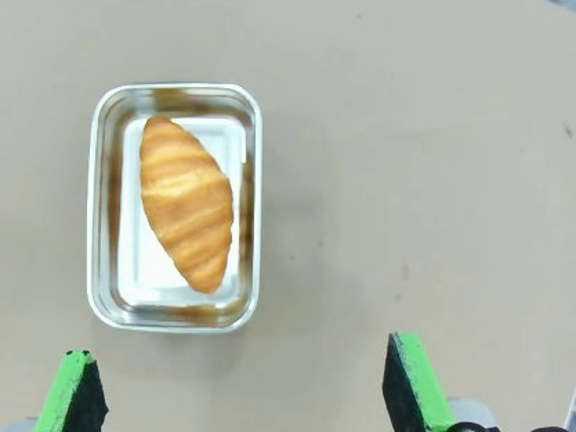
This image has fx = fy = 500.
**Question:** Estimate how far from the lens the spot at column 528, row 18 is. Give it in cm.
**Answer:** 45 centimetres.

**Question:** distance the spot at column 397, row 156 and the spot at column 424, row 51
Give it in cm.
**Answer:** 11 centimetres.

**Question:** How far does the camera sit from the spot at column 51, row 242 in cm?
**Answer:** 40 centimetres.

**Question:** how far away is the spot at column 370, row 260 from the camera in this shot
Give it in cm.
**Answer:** 42 centimetres.

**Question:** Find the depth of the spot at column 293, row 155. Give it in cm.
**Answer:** 42 centimetres.

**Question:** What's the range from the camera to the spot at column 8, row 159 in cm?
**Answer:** 40 centimetres.

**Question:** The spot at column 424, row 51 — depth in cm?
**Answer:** 44 centimetres.

